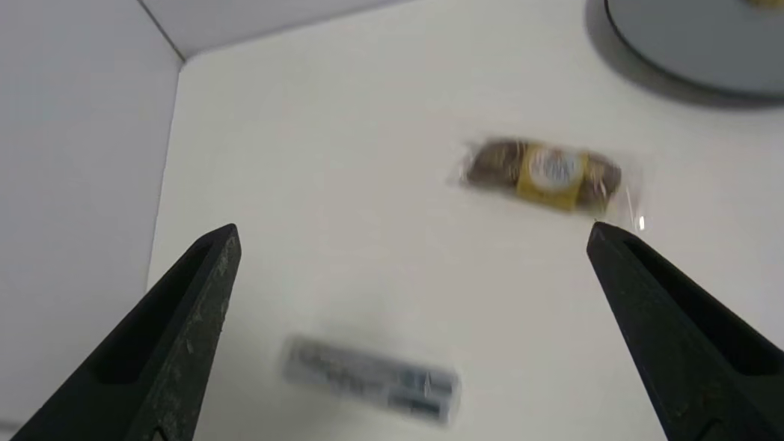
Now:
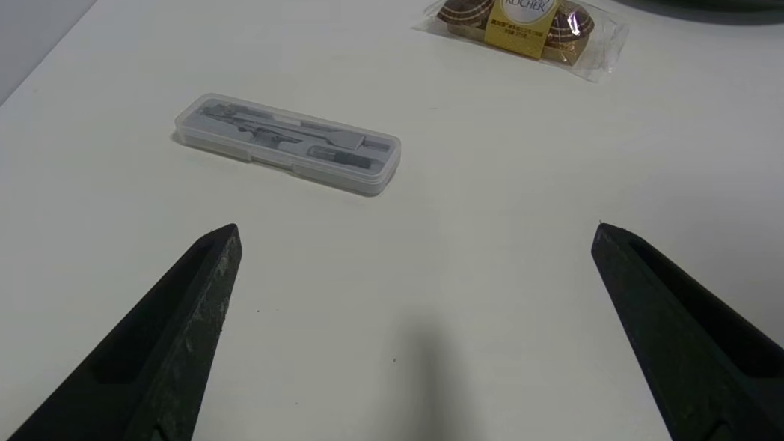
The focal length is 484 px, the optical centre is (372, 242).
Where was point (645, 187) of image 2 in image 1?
hidden
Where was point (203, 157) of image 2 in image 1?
[303, 393]
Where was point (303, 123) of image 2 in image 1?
[375, 359]
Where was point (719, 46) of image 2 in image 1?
[758, 154]
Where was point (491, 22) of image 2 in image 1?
[521, 185]
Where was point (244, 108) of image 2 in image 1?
[323, 344]
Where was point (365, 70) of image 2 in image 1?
[412, 257]
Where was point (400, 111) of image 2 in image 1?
[451, 310]
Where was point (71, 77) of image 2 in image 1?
hidden
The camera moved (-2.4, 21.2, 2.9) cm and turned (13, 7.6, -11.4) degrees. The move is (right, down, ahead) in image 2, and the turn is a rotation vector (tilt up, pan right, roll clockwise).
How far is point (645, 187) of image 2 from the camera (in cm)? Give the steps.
In image 1: hidden, so can't triangulate
Estimated depth ≈ 25.3 cm
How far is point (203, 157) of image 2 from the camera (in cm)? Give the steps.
In image 1: (303, 393)
Lens distortion: small
With the camera's turn undone = (303, 393) rotated by (-13, -7.6, 11.4) degrees = (180, 506)
Parallax in y = 506 − 157 = 349 px
Pixels from centre = 506 − 242 = 264 px
Depth = (focal length × move down − pixels from centre × move ahead) ÷ parallax = (484 × 21.2 − 264 × 2.9) ÷ 349 = (10260.8 − 765.6) ÷ 349 = 9495.2 ÷ 349 = 27.2 cm
